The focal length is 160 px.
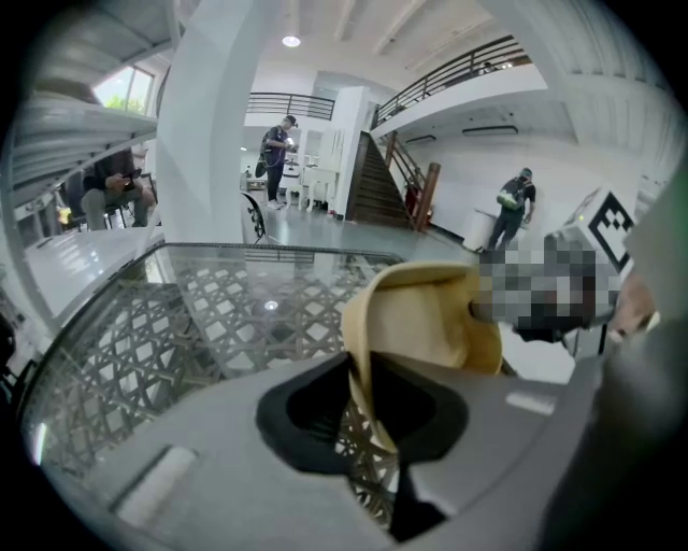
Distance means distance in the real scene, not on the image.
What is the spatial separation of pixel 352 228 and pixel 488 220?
7.889 feet

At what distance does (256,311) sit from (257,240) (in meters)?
0.696

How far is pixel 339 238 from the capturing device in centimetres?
162.4

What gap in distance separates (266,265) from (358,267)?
0.616ft

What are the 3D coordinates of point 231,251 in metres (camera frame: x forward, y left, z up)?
(0.299, 0.254, 0.048)

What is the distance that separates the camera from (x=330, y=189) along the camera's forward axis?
8.721 feet

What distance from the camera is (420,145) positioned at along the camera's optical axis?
401.9cm

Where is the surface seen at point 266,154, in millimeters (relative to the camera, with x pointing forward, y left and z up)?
(2078, 1355, 1916)

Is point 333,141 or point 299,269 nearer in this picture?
point 299,269

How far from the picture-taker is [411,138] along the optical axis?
144.30 inches

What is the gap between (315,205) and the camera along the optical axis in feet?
9.964

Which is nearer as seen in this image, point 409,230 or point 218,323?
point 218,323

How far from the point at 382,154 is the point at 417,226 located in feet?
10.176

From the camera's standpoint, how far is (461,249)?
8.285 ft

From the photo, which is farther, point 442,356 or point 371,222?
point 371,222

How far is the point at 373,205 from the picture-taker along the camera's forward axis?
9.157ft

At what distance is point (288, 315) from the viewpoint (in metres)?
0.206
